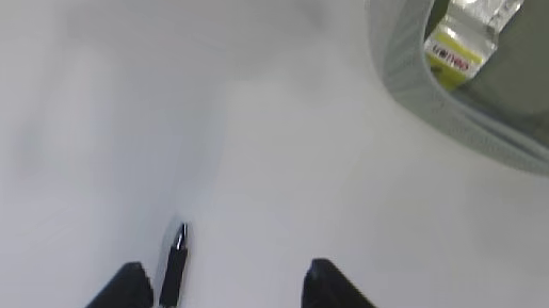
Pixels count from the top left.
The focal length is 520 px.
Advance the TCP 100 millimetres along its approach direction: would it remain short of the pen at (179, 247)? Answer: Yes.
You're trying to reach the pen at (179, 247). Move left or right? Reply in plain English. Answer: To center on the pen at (179, 247), the arm must translate left.
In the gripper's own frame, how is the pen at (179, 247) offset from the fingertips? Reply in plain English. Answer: The TCP reaches the pen at (179, 247) after a tool-frame translation of 25 millimetres left, 113 millimetres down and 184 millimetres forward.
